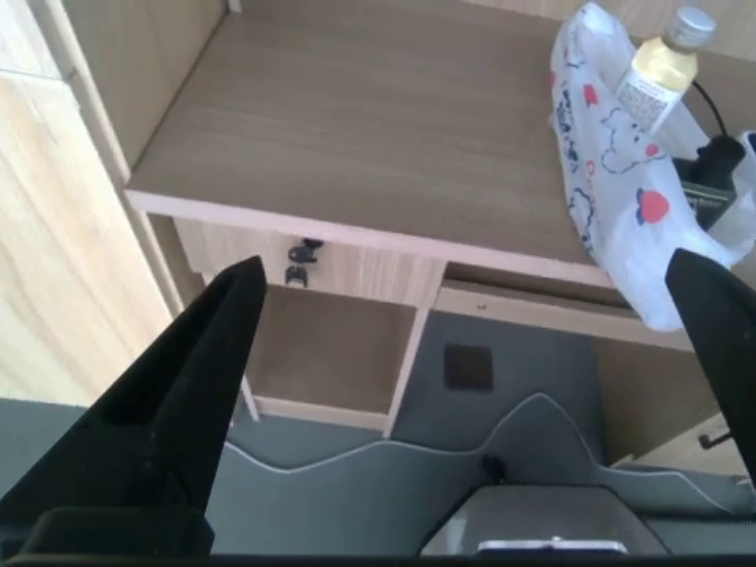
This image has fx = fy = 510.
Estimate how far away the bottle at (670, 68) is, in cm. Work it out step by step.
Real span ≈ 6.0 cm
Edges: (641, 48), (690, 82)
Span in pixels = √((690 − 641)² + (82 − 48)²) = 60 px
Distance from the camera = focal length × real span / span in pixels = 510 × 6.0 / 60 = 51.0 cm
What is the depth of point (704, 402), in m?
0.865
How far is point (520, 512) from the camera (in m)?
0.859
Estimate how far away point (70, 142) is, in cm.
43.0
